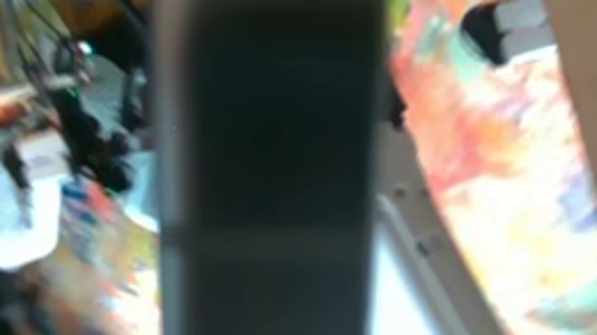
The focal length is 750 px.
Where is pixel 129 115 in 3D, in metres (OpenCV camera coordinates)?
(-0.330, -0.100, 1.449)

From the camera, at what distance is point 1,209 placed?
2045mm

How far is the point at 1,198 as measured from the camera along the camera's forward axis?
6.655 ft

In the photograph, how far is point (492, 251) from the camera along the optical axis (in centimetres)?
252.9

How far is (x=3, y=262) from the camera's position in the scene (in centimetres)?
213.5

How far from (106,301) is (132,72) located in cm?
184.1

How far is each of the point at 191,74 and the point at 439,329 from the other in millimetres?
326

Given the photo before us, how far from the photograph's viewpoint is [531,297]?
2.500m

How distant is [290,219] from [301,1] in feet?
0.042

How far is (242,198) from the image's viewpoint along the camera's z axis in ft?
0.145

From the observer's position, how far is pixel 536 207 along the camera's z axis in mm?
2413

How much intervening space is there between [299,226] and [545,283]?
258.3 centimetres

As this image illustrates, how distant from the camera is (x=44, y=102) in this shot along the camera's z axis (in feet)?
4.933

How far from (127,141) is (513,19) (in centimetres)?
75.5

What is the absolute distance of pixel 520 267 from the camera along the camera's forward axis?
2.494 m

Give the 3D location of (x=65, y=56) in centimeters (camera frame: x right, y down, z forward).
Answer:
(-49.0, -23.3, 155.8)

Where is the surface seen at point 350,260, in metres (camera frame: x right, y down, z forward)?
(0.003, 0.006, 0.046)
